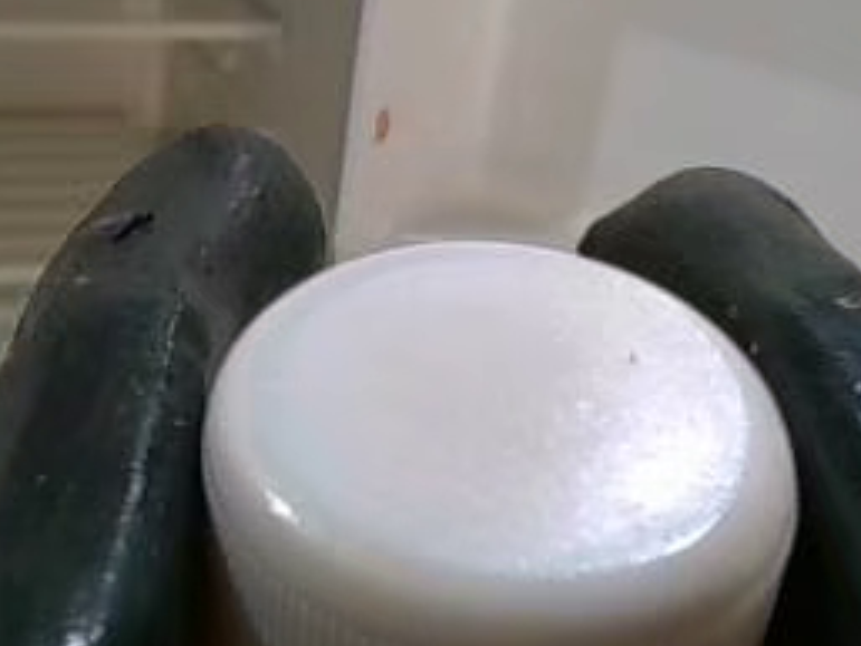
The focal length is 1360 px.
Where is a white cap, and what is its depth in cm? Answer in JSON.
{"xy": [504, 483], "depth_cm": 6.2}
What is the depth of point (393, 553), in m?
0.06
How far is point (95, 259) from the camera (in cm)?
7.5
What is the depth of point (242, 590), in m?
0.06
